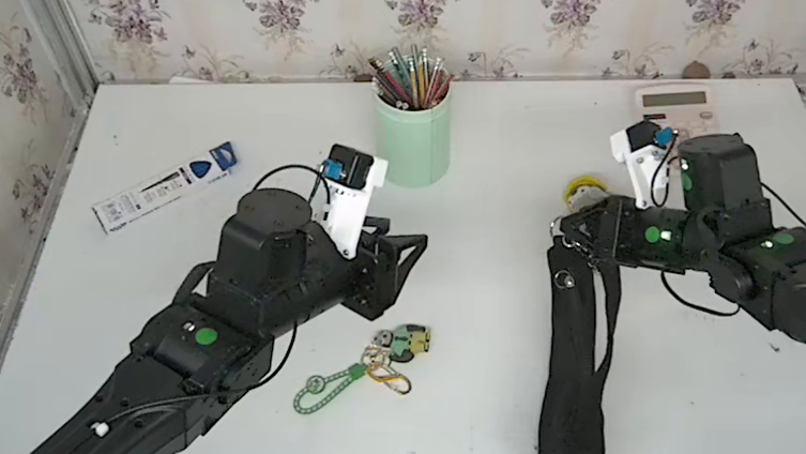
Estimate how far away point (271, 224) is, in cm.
57.8
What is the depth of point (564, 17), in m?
1.20
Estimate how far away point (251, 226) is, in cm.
57.1
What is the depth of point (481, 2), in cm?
116.6
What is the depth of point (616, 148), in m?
0.81
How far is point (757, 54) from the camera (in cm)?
125.2
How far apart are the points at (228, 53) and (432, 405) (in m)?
0.65
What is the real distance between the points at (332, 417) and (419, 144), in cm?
36.2
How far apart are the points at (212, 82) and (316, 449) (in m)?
0.62
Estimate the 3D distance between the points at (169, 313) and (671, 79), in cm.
92.4
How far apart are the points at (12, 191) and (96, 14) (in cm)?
29.1
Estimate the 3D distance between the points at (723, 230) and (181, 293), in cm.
44.8
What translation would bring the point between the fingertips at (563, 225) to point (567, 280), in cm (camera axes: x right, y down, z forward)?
0.1, 5.6, -2.2
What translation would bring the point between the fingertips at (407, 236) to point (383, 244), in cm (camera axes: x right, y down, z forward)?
-1.8, -0.1, -8.2
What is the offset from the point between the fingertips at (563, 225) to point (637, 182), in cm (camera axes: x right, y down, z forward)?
6.0, -5.0, -8.0
